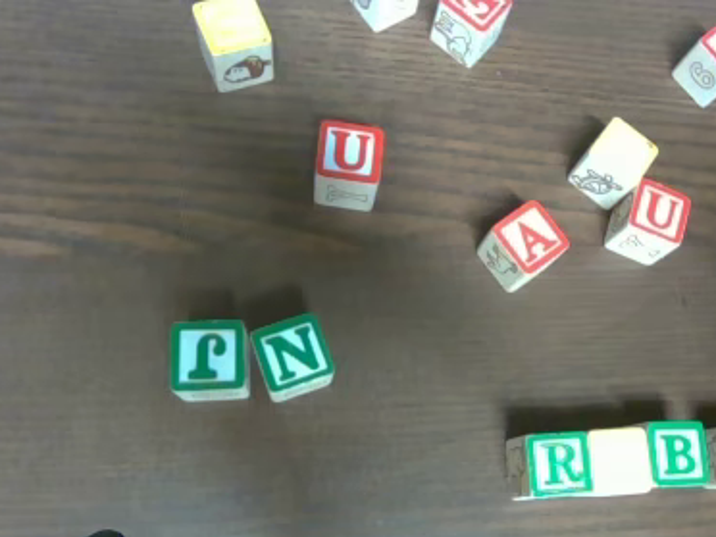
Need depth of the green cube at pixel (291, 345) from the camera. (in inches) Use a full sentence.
The distance between the lens and the green cube at pixel (291, 345) is 10.6 in.
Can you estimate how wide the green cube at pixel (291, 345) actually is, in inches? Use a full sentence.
The estimated width of the green cube at pixel (291, 345) is 1.1 in.
